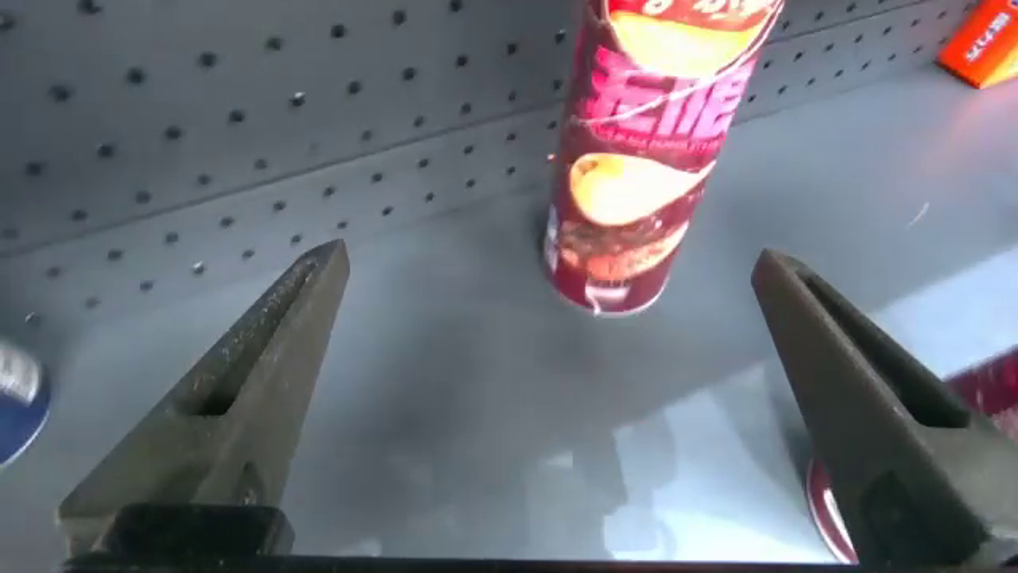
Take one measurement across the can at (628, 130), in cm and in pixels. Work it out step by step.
Real span ≈ 5.8 cm
Opposite edges: (566, 104), (712, 166)
Span in the image = √((712 − 566)² + (166 − 104)²) = 159 px
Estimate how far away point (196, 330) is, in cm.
25.6
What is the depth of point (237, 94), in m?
0.205
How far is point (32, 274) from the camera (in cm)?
22.4
